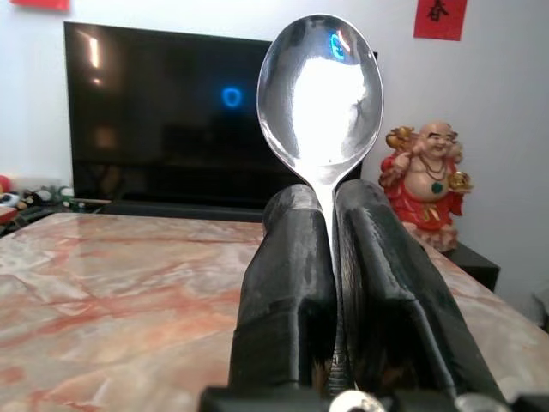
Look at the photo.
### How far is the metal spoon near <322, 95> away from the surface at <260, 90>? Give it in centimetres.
roughly 2.0 cm

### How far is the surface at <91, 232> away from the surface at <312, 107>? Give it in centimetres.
roughly 75.9 cm

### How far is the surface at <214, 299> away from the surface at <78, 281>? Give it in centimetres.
roughly 20.2 cm

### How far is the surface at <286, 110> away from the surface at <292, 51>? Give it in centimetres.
roughly 1.9 cm

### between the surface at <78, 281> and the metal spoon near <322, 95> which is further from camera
the surface at <78, 281>

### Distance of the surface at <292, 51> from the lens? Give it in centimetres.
roughly 10.8 cm

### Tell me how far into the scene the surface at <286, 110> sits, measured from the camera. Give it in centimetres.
roughly 10.8 cm

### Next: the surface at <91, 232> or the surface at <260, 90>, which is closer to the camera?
the surface at <260, 90>

